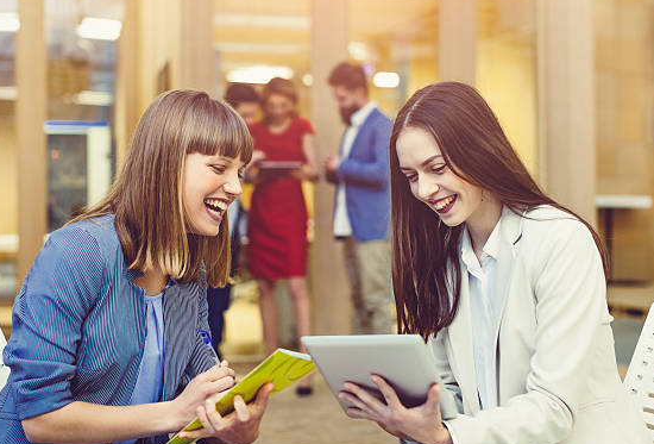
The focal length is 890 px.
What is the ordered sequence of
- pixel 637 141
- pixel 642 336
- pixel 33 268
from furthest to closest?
pixel 637 141 → pixel 642 336 → pixel 33 268

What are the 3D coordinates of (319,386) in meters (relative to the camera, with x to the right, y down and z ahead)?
(-0.05, 1.04, 5.64)

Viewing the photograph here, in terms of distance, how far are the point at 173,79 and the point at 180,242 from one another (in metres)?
4.48

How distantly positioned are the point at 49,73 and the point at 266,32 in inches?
65.7

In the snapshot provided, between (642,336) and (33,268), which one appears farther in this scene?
(642,336)

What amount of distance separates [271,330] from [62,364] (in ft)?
12.3

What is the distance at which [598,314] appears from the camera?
191cm

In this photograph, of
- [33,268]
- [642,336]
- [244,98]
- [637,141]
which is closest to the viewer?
[33,268]

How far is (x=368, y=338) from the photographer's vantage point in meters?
1.67

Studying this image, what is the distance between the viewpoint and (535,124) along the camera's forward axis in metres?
6.78

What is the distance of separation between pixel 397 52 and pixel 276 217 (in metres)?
1.80

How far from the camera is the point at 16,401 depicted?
1775 millimetres

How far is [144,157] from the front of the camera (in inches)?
75.0

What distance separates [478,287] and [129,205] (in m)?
0.85

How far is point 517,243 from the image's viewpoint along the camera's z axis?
203 cm

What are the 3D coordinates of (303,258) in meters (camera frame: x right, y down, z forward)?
(-0.14, 0.22, 5.40)

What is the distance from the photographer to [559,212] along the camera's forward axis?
6.67ft

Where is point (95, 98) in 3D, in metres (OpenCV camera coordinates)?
(-1.74, -0.93, 6.67)

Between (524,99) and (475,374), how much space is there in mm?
4946

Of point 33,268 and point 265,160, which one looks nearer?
point 33,268

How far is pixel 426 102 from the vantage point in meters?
2.06

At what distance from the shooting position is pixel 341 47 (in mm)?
6315

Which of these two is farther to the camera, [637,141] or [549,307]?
[637,141]
